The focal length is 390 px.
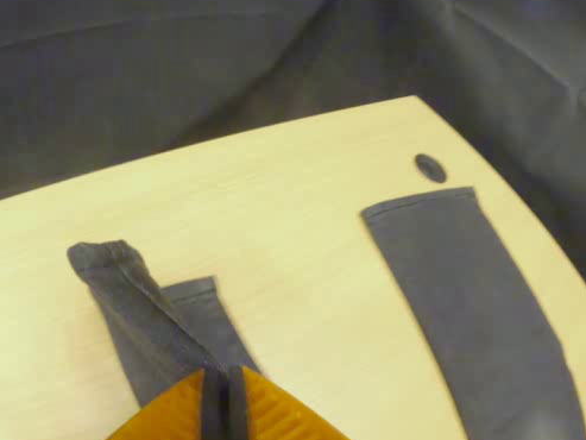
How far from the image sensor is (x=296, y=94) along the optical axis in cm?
127.1

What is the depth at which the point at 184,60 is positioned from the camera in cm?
86.8

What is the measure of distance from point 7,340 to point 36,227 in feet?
0.407

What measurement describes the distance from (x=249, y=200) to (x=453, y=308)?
266 millimetres

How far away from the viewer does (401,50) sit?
933 mm

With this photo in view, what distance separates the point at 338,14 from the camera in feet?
3.455

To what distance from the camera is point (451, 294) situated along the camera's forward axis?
0.403 meters

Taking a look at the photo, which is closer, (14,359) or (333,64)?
(14,359)

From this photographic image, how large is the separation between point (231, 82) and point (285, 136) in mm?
676

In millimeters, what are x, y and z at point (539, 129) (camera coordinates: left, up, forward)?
(-548, 212, 684)

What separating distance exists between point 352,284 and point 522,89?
686mm

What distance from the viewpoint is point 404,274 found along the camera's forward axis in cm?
39.9

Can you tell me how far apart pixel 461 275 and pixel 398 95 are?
2.390 ft

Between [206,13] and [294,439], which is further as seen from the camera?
[206,13]

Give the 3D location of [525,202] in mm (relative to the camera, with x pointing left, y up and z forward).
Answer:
(-529, 38, 742)

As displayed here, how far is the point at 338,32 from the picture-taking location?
1.083m

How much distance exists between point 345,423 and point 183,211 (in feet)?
0.887

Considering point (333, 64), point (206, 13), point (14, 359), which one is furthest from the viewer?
point (333, 64)

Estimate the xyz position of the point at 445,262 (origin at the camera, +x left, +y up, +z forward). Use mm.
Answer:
(-185, -57, 431)

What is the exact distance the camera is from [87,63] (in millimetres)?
683

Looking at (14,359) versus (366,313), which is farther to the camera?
(366,313)

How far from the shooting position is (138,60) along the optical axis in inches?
30.41

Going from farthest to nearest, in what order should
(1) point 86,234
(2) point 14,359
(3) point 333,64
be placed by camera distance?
1. (3) point 333,64
2. (1) point 86,234
3. (2) point 14,359
